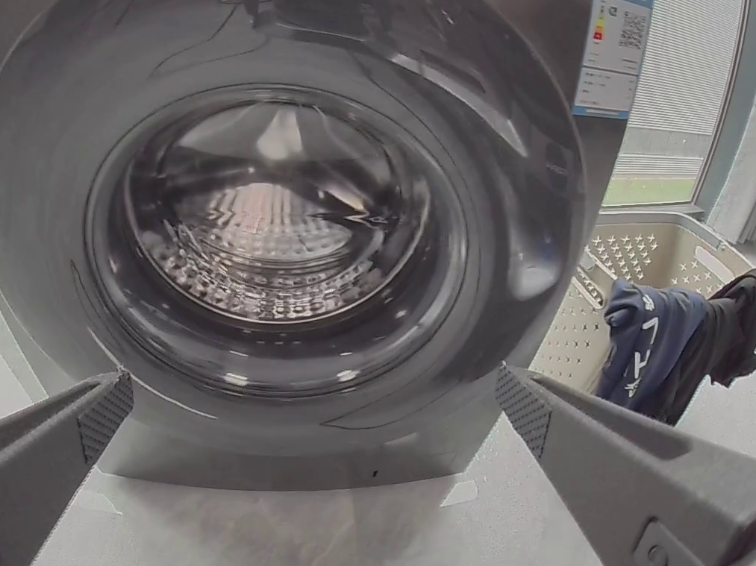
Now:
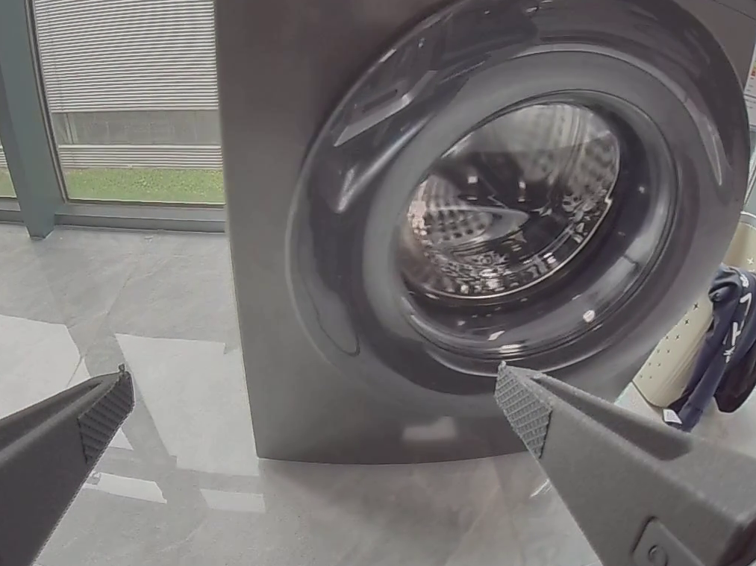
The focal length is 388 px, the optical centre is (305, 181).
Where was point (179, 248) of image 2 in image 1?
hidden
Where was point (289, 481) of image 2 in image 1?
[130, 497]
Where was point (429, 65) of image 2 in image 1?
[36, 82]
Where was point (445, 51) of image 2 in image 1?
[47, 65]
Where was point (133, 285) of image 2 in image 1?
hidden
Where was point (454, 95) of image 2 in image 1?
[80, 110]
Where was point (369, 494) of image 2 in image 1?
[208, 518]
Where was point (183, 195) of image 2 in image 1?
hidden
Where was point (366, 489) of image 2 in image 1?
[206, 512]
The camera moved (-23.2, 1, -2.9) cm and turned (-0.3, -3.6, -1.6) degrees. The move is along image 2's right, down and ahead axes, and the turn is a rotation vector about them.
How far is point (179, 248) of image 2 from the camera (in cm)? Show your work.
Match in image 1: hidden, so can't triangulate
Depth by eye ≈ 109.5 cm
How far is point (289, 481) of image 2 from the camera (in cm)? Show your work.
Match in image 1: (130, 497)
Lens distortion: too large to triangulate
Depth by eye ≈ 52.4 cm
